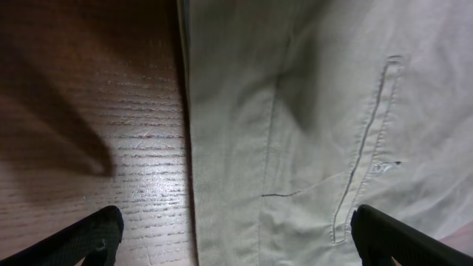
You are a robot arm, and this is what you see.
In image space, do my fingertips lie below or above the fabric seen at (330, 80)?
below
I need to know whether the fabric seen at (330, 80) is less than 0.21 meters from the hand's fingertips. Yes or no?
yes
